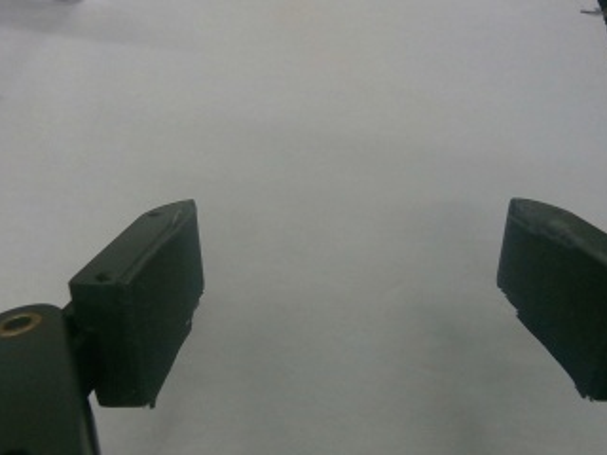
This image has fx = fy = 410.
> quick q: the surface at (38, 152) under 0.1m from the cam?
No.
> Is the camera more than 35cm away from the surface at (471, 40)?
No.
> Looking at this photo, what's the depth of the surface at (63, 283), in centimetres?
12.2cm.
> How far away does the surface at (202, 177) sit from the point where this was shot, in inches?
It's roughly 5.6in from the lens.
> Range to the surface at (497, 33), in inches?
I'd say 7.3in.
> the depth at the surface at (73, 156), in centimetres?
14.7cm.
